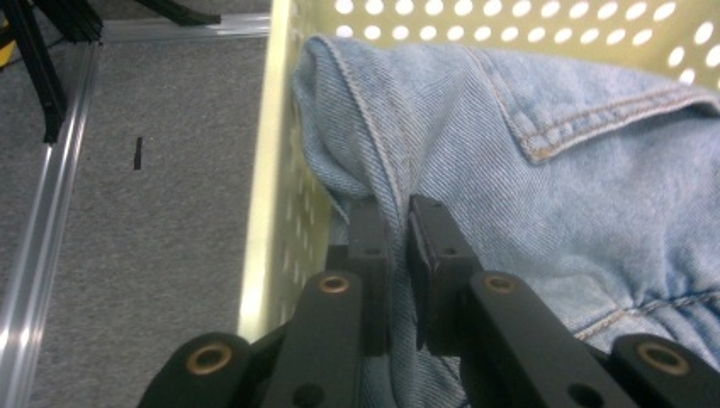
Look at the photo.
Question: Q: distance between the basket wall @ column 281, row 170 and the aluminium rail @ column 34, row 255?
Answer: 104.9 cm

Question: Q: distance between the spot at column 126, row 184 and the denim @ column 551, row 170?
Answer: 105.0 cm

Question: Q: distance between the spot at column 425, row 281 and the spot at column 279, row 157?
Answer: 5.0 cm

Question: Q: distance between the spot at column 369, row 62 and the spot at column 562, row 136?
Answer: 6.1 cm

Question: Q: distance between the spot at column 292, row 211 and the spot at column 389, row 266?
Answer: 4.1 cm

